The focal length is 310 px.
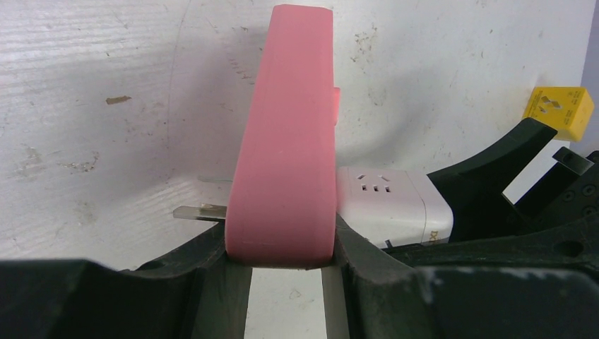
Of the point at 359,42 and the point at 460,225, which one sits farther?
the point at 359,42

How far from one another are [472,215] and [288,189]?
6.95 inches

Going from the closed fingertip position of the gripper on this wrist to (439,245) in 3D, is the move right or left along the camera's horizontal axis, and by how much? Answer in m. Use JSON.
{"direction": "right", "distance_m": 0.074}

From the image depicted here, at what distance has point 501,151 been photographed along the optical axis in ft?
0.643

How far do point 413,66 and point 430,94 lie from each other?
41mm

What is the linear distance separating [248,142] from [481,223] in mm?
188

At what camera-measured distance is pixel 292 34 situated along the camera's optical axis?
0.438 feet

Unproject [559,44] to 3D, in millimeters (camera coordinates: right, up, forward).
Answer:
(395, 195, 457)

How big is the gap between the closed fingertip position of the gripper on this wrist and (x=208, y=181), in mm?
85

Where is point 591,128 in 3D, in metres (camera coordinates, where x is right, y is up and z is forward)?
(0.578, 0.087, 0.594)

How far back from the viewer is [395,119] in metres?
0.303

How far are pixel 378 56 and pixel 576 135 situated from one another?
1.150ft

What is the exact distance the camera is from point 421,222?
5.90 inches

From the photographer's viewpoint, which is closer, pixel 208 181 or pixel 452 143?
pixel 208 181

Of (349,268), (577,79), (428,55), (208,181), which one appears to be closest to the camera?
(349,268)

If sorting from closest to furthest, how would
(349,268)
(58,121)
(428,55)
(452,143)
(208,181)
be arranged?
(349,268)
(58,121)
(208,181)
(428,55)
(452,143)

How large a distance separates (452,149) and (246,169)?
0.347 metres

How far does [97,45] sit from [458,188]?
23.2cm

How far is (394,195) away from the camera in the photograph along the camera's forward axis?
0.528ft

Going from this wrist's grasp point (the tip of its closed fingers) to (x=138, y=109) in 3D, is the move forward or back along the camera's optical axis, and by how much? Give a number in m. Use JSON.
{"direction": "forward", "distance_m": 0.031}

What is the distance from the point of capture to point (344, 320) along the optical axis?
2.64 inches

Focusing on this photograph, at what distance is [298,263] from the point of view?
85 millimetres

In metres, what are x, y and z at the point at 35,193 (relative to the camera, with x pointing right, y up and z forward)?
(-0.142, -0.011, 0.163)

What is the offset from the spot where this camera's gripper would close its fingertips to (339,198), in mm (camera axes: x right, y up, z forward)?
(27, 3, 12)

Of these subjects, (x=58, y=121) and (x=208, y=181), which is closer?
(x=58, y=121)

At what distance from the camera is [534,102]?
44.1 centimetres

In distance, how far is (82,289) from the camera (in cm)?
3.5
